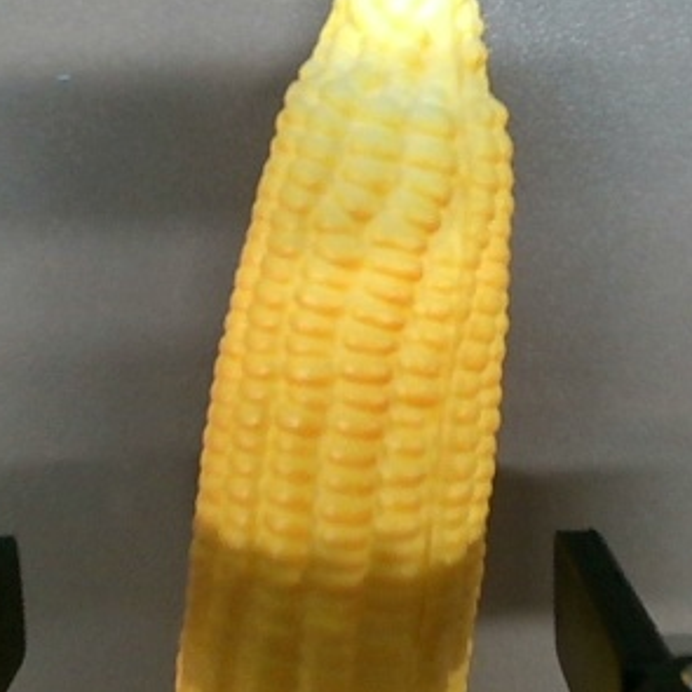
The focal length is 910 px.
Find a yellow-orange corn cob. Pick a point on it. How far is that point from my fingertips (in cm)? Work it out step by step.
Where the fingertips would meet: pixel (290, 545), depth ≈ 16.4 cm
Yellow-orange corn cob: pixel (348, 467), depth ≈ 12.9 cm
Ahead = object depth - fingertip depth = 12.9 - 16.4 = -3.5 cm
Right of the fingertips ≈ 1.0 cm
Down from the fingertips ≈ -2.4 cm
Straight-line distance = sqrt(ahead^2 + right^2 + down^2) = sqrt((-3.5)^2 + 1.0^2 + (-2.4)^2) = 4.4 cm
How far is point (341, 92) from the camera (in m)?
0.13
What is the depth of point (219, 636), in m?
0.14
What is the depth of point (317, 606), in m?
0.13
